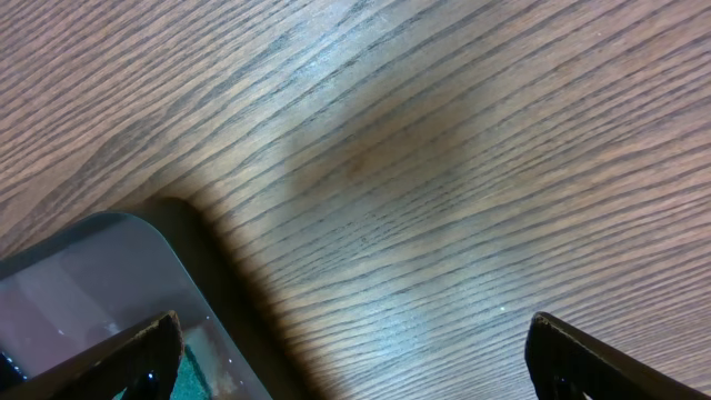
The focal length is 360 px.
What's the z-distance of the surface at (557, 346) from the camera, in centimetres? 8.1 centimetres.
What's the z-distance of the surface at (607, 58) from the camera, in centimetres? 16.6 centimetres.
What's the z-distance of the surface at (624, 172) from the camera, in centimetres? 18.1 centimetres.
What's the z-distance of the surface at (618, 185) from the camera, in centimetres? 18.3 centimetres.
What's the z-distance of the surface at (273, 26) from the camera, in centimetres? 17.0 centimetres.
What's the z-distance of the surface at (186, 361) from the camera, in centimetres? 19.6 centimetres.
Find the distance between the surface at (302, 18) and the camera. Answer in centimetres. 16.8 centimetres.
